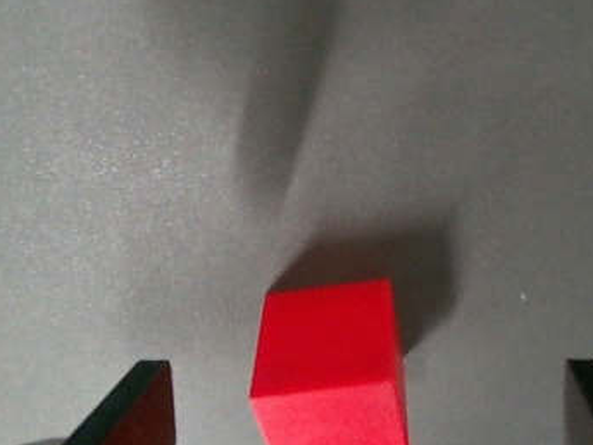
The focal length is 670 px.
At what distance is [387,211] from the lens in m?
0.171

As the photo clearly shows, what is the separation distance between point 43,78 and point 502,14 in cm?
10.3

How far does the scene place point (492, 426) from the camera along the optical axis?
22.3cm

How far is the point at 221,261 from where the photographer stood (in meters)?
0.186

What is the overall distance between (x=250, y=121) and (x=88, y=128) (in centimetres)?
3.8

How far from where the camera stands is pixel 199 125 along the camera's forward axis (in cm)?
16.0

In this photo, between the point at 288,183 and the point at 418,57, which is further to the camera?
the point at 288,183

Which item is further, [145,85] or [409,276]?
[409,276]

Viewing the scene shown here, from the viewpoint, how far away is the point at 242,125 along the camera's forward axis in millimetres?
159

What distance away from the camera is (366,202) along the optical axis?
0.170 m

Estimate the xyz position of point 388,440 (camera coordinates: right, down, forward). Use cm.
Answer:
(2.3, 5.2, 16.6)

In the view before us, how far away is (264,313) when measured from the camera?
0.185 meters

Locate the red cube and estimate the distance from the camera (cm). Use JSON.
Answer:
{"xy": [330, 375], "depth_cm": 16.0}

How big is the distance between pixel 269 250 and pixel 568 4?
9.7 centimetres

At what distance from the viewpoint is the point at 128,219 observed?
179 mm

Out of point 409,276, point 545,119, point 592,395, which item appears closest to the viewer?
point 592,395

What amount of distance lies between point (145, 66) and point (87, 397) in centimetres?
11.8

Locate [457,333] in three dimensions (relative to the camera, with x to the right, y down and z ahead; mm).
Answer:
(48, 33, 197)
